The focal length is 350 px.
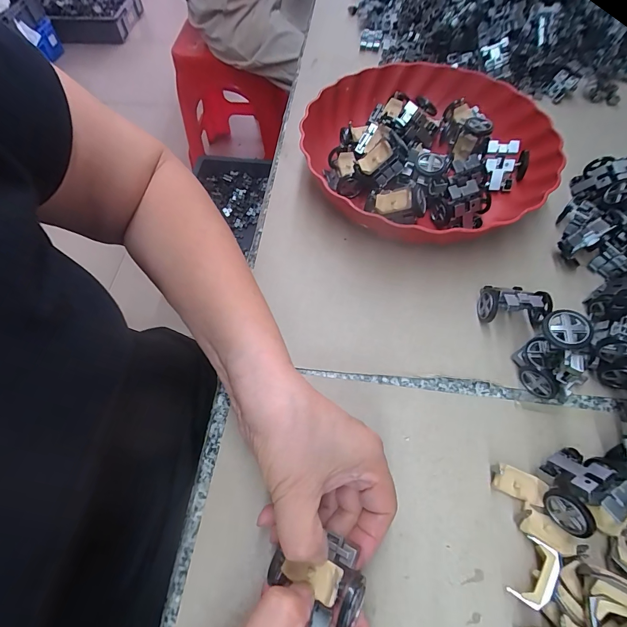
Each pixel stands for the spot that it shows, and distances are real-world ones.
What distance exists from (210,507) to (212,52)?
53.16 inches

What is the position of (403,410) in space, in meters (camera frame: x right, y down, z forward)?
(0.068, 0.073, 0.266)

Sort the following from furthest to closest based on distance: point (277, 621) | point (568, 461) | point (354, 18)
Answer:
point (354, 18) → point (568, 461) → point (277, 621)

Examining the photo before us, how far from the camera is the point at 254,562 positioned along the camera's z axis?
21.8cm

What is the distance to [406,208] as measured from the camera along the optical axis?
31.2cm

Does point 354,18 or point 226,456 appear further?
point 354,18

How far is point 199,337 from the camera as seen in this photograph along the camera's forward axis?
9.58 inches

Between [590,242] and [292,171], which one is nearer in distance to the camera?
[590,242]

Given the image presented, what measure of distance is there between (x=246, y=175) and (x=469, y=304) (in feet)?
3.722

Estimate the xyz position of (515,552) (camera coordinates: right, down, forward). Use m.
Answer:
(0.127, 0.151, 0.222)

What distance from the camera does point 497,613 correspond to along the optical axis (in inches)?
8.21

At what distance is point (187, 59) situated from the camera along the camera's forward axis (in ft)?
4.026

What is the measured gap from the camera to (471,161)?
347mm

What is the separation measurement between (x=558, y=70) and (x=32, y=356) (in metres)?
0.630

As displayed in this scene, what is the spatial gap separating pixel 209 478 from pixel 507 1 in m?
0.663

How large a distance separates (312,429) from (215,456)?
102 millimetres

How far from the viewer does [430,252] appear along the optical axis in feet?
1.075

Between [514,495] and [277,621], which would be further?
[514,495]

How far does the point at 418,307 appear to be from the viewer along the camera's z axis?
309mm

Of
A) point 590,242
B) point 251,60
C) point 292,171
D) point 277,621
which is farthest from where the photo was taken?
point 251,60

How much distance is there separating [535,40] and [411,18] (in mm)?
178

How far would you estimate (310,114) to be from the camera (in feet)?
1.226

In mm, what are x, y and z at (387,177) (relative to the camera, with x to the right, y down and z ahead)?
(72, -134, 346)
